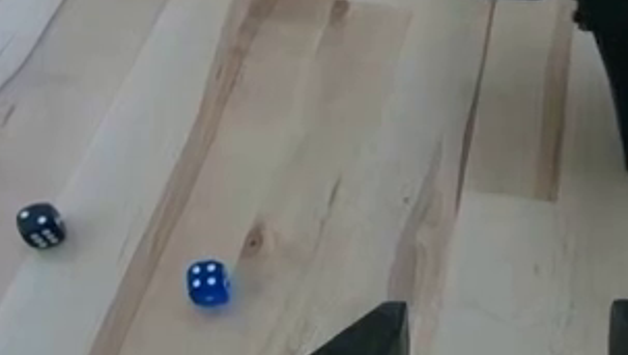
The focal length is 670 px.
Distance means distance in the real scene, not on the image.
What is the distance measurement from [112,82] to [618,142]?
0.820 ft

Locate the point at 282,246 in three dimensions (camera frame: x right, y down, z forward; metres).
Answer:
(-0.012, 0.029, 0.294)

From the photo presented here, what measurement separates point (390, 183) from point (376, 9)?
0.375 ft

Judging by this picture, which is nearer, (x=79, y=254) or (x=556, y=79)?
(x=79, y=254)

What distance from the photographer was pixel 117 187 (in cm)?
32.3

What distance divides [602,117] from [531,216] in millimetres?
69

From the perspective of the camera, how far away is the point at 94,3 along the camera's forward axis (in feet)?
1.299

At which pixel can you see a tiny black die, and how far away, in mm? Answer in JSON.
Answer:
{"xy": [38, 227], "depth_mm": 302}

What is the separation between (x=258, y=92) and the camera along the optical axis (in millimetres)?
345

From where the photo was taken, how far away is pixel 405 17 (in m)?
0.363

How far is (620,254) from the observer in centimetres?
26.8

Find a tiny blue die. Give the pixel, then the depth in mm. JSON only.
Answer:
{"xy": [208, 285], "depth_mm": 275}

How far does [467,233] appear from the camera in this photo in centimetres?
28.5

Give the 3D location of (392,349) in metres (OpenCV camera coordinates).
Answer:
(0.010, 0.022, 0.085)

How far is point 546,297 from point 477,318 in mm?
30

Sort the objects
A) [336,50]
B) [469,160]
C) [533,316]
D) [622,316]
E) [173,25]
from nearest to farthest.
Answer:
[622,316]
[533,316]
[469,160]
[336,50]
[173,25]

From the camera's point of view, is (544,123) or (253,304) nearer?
(253,304)

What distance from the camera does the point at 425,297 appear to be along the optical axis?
271 mm

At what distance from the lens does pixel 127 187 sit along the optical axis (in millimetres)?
323
